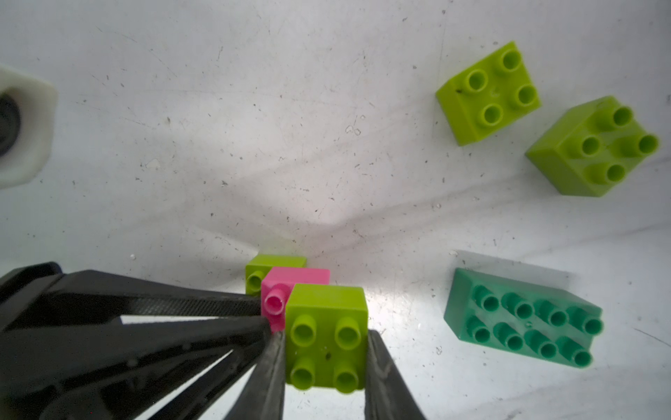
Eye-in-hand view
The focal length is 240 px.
**Question:** What's the lateral misalignment of the lego located at column 536, row 321 relative to the jaws, in centimeters? Return JSON. Use signs: + is right.
**Answer:** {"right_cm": 10.5}

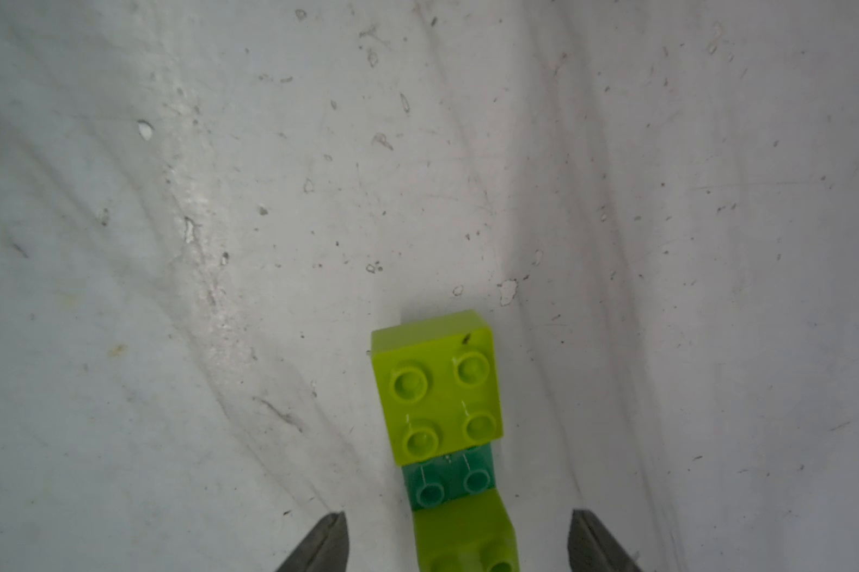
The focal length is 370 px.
**Question:** What's the lateral misalignment of the lime brick located at column 431, row 356 relative to the jaws, in centimeters? Return JSON. Count right as positive.
**Answer:** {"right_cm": -0.8}

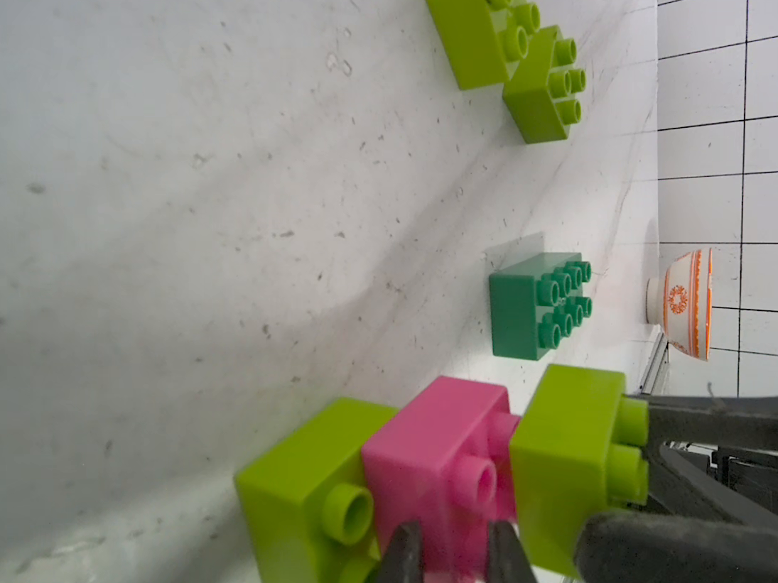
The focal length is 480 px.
**Question:** What's the lateral misalignment of the lime brick located at column 580, row 471 relative to the jaws, in centimeters? Return JSON. Count right as positive.
**Answer:** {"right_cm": 2.9}

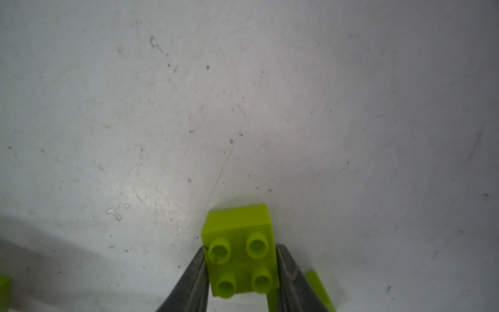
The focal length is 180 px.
**Question:** What's the lateral misalignment of the lego located at column 236, row 232 relative to the jaws, in centimeters? Return JSON. Use signs: + is right.
**Answer:** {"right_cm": -0.4}

